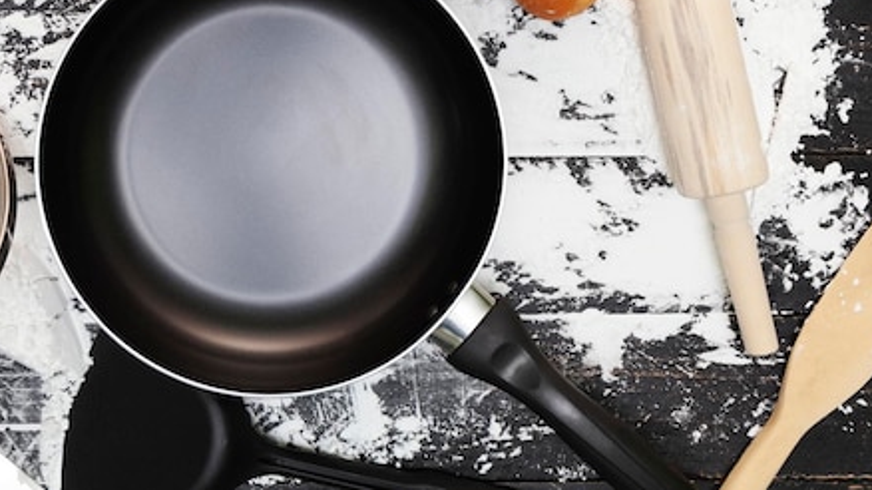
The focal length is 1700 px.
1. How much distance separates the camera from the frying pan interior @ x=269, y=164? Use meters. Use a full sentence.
The z-distance from the camera to the frying pan interior @ x=269, y=164 is 0.916 m.
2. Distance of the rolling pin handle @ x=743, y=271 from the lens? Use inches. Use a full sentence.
Looking through the camera, the rolling pin handle @ x=743, y=271 is about 36.0 in away.
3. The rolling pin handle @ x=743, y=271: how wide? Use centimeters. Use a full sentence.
The rolling pin handle @ x=743, y=271 is approximately 2.0 cm in width.
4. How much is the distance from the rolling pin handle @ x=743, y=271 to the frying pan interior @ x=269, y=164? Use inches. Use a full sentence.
distance from the rolling pin handle @ x=743, y=271 to the frying pan interior @ x=269, y=164 is roughly 10.3 in
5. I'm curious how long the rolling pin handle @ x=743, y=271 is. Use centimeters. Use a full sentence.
Lengthwise, the rolling pin handle @ x=743, y=271 comes in at around 8.8 cm.
